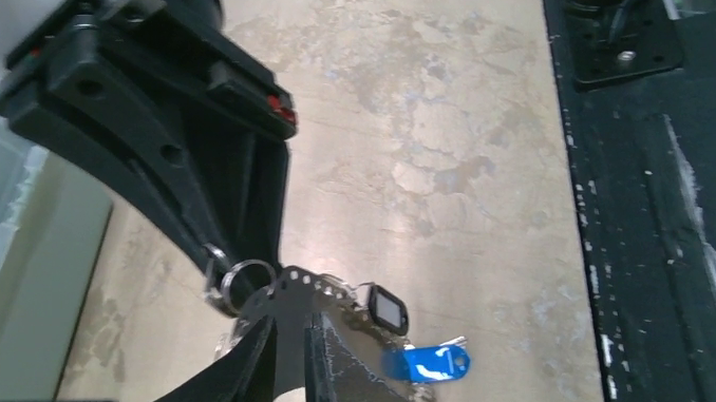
1. gap between jaw tips and the blue tag? Answer in a sentence.
The blue tag sits 6.3 inches from the gripper's fingertips.
